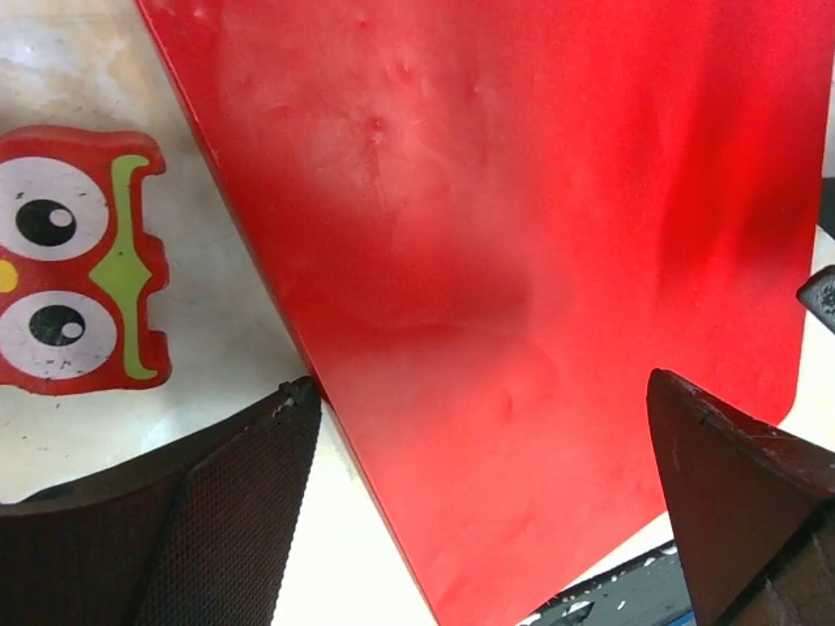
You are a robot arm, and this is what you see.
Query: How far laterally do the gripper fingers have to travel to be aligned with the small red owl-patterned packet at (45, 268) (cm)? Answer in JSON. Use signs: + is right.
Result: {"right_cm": -7.6}
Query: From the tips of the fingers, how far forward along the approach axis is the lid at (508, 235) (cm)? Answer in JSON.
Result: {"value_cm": 3.5}
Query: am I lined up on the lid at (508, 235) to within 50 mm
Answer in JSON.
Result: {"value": true}
